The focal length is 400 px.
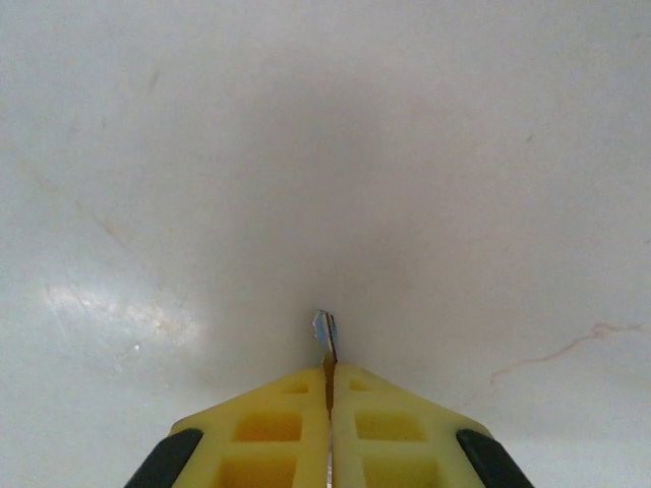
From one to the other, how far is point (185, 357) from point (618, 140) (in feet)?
0.373

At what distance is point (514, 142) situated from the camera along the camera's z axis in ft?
0.290

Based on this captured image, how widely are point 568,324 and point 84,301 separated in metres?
0.119

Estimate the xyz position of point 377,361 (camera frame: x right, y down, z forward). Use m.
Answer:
(0.014, 0.030, 0.100)

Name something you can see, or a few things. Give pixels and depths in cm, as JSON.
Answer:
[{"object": "key", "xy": [326, 329], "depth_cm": 9.6}]

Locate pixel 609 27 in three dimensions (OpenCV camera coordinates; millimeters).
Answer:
(61, -45, 83)

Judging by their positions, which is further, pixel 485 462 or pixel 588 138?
pixel 588 138

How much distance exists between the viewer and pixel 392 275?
0.311 feet

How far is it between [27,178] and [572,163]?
122 mm

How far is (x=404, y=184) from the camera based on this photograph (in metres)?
0.090

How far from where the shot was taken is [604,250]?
95 millimetres

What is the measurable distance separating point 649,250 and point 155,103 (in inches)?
4.71

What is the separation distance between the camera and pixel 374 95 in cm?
8.5

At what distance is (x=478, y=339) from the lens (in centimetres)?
10.0

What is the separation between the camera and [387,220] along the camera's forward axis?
0.301ft

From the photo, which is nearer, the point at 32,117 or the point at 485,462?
the point at 485,462

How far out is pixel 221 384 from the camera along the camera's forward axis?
3.95 inches
